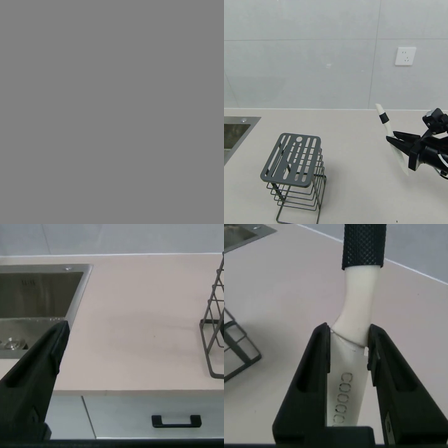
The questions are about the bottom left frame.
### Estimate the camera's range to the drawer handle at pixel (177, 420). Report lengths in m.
I'd say 0.421 metres.

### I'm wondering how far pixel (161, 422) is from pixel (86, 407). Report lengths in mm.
159 millimetres

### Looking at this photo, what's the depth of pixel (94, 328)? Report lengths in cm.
Roughly 44.7 centimetres.

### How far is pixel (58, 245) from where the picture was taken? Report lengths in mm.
750 millimetres, roughly.

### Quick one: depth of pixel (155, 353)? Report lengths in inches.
Somewhere near 15.1 inches.

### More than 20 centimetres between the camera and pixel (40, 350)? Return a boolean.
false

